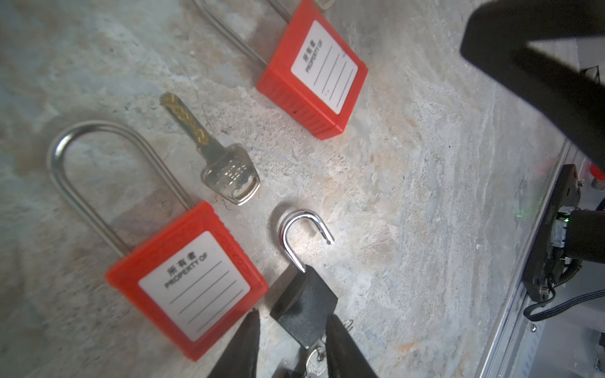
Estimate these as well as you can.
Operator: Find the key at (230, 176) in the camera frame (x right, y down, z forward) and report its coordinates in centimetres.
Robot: [-2.9, -1.1, 10.0]
